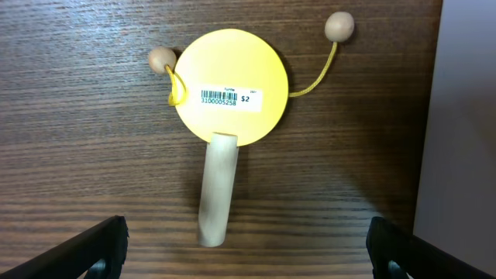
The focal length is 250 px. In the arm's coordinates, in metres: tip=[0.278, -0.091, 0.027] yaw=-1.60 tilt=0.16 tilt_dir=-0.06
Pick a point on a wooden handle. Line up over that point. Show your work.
Wooden handle: at (221, 160)
Where the gripper would land: (246, 181)
Gap right in the picture ≈ -0.012 m
Gap up in the picture ≈ 0.019 m
Picture right, in the arm's axes = (cos(yaw), sin(yaw)) = (cos(-1.60), sin(-1.60)) = (-0.029, -1.000)
Picture up, in the arm's axes = (-sin(yaw), cos(yaw)) = (1.000, -0.029)
Move = gap right × picture right + gap up × picture up = -0.012 × (-0.029, -1.000) + 0.019 × (1.000, -0.029) = (0.019, 0.011) m
New position = tip + move = (0.278, -0.091) + (0.019, 0.011) = (0.297, -0.080) m
Distance to move = √(0.019² + 0.011²) = 0.022 m
Lined up before moving (within 0.02 m)? 0.022 ≥ 0.02, so no
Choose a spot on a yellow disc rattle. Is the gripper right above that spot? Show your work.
Yellow disc rattle: at (229, 94)
Where the gripper would land: (246, 181)
Gap right in the picture ≈ -0.007 m
Gap up in the picture ≈ 0.047 m
Picture right, in the arm's axes = (cos(yaw), sin(yaw)) = (cos(-1.60), sin(-1.60)) = (-0.029, -1.000)
Picture up, in the arm's axes = (-sin(yaw), cos(yaw)) = (1.000, -0.029)
Move = gap right × picture right + gap up × picture up = -0.007 × (-0.029, -1.000) + 0.047 × (1.000, -0.029) = (0.047, 0.006) m
New position = tip + move = (0.278, -0.091) + (0.047, 0.006) = (0.325, -0.085) m
Distance to move = √(0.047² + 0.006²) = 0.047 m
Lined up (within 0.02 m)? 0.047 ≥ 0.02, so no
